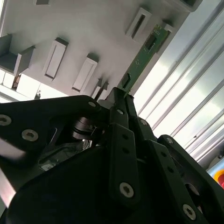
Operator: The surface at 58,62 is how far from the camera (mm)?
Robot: 256mm
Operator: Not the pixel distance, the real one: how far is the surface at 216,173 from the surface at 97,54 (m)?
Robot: 0.284m
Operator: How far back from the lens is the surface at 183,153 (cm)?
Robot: 11.4cm
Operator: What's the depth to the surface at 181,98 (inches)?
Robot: 11.7in
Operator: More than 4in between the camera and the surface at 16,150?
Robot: no
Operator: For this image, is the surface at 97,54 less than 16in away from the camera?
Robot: yes
